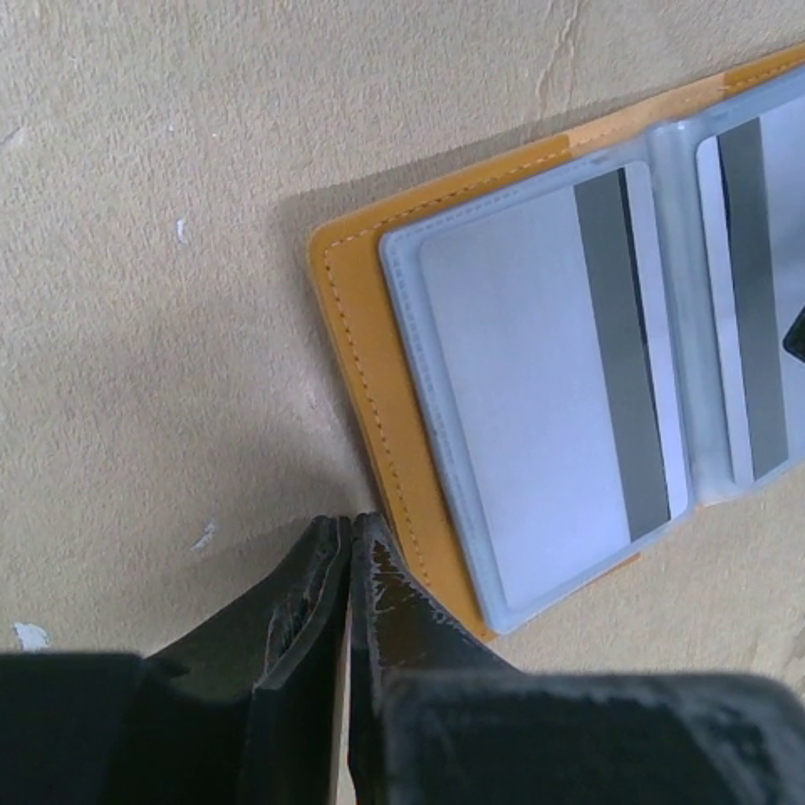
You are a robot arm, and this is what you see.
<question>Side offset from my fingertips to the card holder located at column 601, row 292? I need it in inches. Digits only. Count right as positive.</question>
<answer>+2.0</answer>
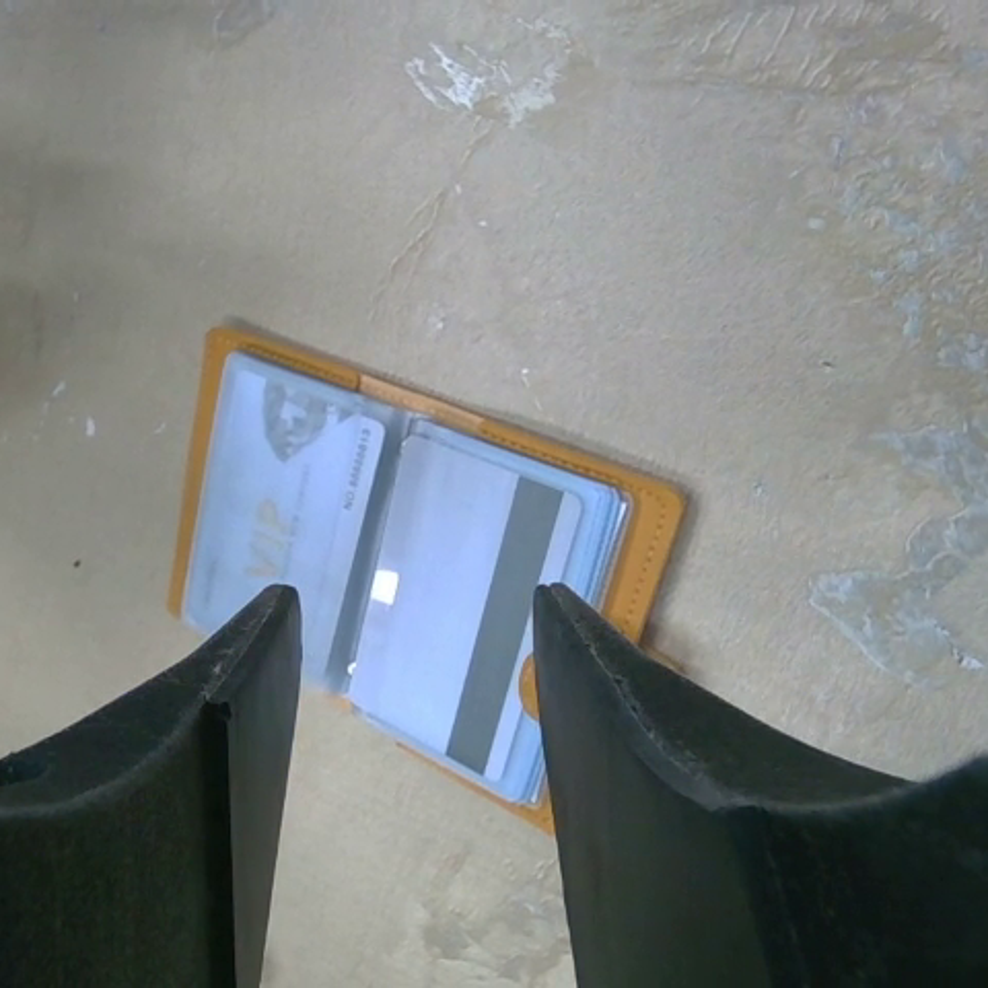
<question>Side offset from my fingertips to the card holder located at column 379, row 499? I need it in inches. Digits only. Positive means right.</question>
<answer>-0.4</answer>
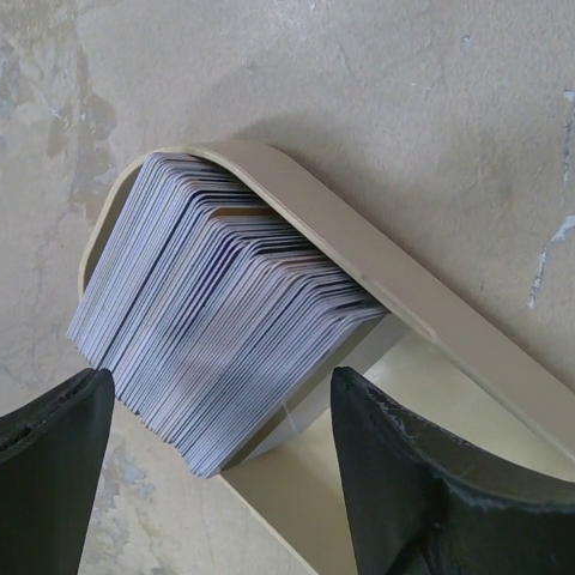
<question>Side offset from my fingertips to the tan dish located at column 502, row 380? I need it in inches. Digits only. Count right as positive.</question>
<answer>+3.0</answer>
